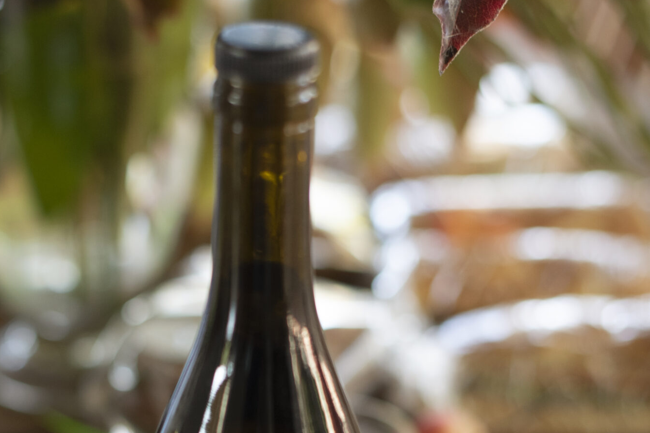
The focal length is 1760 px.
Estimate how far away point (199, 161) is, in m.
0.920
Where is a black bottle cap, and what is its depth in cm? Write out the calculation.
Pixel: (266, 52)
Edges: (215, 49), (319, 54)
Size in the image = sqrt((319 - 215)**2 + (54 - 49)**2) = 104 px
True size ~ 2.9 cm
Depth = focal length * true size / size in the image = 1760 * 2.9 / 104 = 49.1 cm
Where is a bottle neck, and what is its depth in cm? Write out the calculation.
Pixel: (264, 197)
Edges: (264, 85), (264, 319)
Size in the image = 319 - 85 = 234 px
True size ~ 6.9 cm
Depth = focal length * true size / size in the image = 1760 * 6.9 / 234 = 51.9 cm
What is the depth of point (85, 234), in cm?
90.3
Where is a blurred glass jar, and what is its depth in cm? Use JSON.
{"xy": [69, 166], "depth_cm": 84.1}
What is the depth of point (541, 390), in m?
0.928
